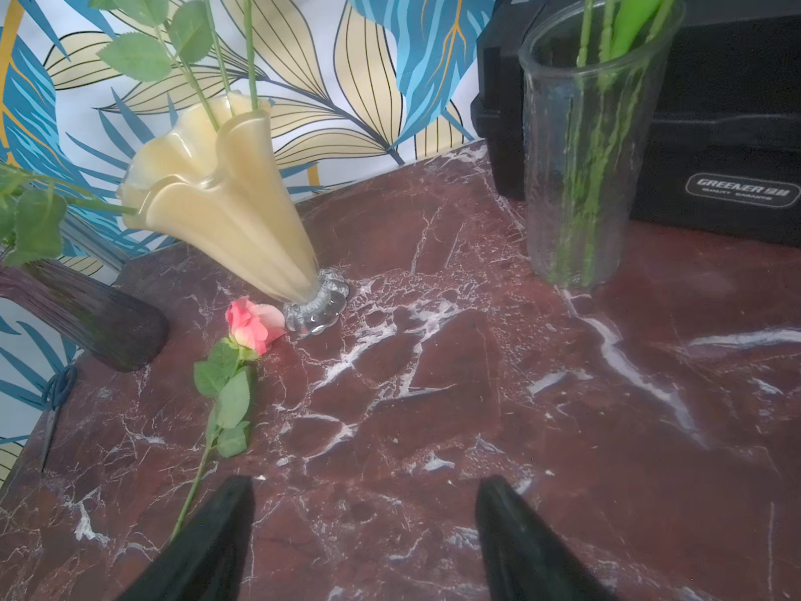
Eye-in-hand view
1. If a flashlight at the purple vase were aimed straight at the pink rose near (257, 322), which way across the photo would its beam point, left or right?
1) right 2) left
1) right
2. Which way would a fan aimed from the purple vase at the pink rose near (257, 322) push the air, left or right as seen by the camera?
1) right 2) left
1) right
